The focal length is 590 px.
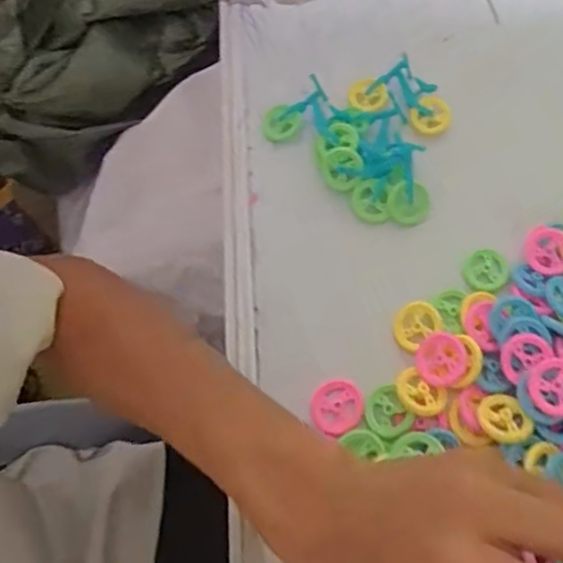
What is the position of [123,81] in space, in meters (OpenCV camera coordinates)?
(-0.237, -0.311, 0.923)

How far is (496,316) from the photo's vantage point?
34.5cm

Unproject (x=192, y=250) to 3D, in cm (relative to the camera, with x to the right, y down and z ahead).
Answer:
(-8.6, -3.7, 64.0)

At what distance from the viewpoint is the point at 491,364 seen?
345 millimetres

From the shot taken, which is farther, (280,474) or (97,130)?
(97,130)

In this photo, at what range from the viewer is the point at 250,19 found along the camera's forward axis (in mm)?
475

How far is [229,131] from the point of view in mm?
442

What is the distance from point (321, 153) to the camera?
40.4cm

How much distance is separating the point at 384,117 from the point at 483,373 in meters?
0.190

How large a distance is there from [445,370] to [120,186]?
55.6cm

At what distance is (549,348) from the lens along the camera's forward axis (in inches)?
12.89

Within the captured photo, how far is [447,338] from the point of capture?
34.8 cm

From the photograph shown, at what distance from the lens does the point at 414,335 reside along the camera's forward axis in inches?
14.32

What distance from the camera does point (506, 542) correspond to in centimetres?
20.7

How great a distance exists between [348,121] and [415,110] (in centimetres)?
5.3

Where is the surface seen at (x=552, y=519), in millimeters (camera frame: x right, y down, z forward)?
(93, 79, 205)

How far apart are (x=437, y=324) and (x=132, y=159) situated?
1.820 ft

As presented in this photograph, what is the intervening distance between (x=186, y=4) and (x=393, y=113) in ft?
2.095

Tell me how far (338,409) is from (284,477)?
0.080 metres
